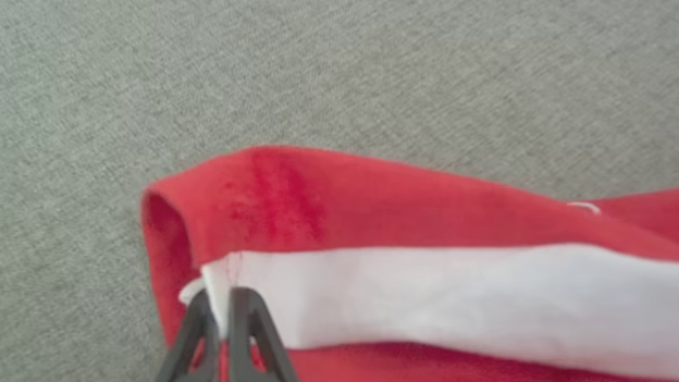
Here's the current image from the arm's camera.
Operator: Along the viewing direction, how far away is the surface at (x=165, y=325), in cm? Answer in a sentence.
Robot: Along the camera's viewing axis, the surface at (x=165, y=325) is 10.1 cm out.
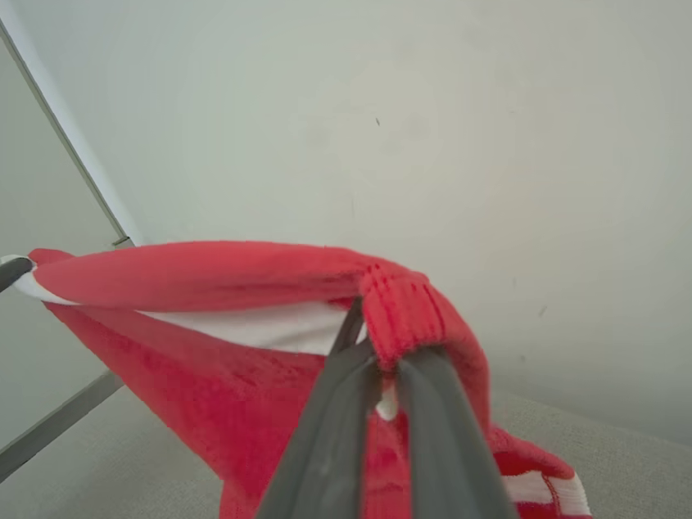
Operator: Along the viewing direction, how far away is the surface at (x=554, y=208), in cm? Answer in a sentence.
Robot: Along the camera's viewing axis, the surface at (x=554, y=208) is 37.5 cm out.
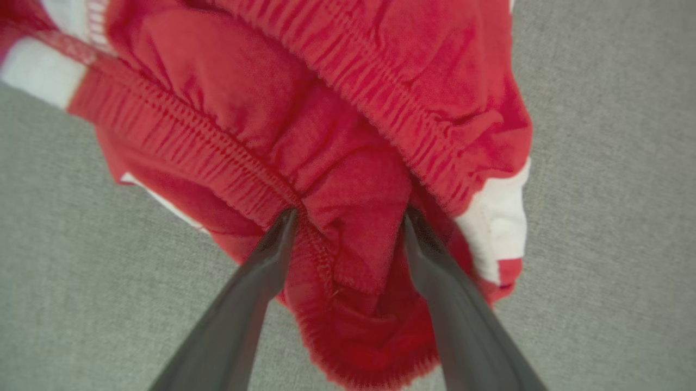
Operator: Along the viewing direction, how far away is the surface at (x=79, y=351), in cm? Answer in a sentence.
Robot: Along the camera's viewing axis, the surface at (x=79, y=351) is 9.8 cm out.
